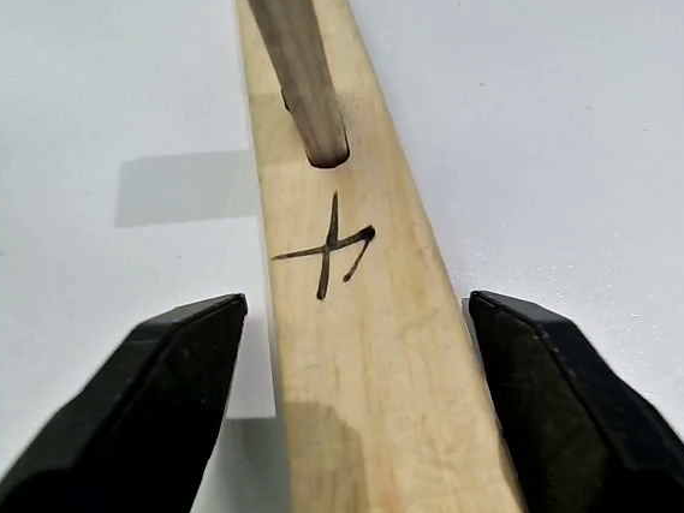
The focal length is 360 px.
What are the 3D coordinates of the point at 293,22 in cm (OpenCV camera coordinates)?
(-0.9, -4.2, 7.0)

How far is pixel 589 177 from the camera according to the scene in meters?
0.117

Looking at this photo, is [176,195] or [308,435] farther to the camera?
[176,195]

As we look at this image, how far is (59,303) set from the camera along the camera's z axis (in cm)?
11.3

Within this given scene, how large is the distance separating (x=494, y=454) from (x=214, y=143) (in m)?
0.130

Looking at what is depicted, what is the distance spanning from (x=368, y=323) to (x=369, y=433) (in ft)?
0.076

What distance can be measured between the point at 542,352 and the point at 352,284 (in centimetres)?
4.2

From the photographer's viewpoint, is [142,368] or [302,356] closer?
[142,368]

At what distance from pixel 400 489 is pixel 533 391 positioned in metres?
0.032

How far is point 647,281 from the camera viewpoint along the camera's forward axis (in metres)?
0.100

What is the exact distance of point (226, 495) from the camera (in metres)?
0.085

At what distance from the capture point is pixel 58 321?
0.363 feet

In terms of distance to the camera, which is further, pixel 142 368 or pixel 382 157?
pixel 382 157

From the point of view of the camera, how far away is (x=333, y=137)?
99mm

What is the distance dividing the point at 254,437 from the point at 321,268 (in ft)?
0.157

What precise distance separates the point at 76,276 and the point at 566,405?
5.38 inches

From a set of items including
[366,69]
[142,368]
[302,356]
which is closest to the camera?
[142,368]

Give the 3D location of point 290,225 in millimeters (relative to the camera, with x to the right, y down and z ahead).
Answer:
(-14, -8, 98)

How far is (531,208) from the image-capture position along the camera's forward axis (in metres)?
0.114

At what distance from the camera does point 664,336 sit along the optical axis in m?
0.093

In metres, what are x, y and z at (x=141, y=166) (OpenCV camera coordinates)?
(-0.073, -0.032, 0.136)

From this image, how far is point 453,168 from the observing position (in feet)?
0.403

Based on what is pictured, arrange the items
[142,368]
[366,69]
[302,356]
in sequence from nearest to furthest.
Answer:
[142,368]
[302,356]
[366,69]
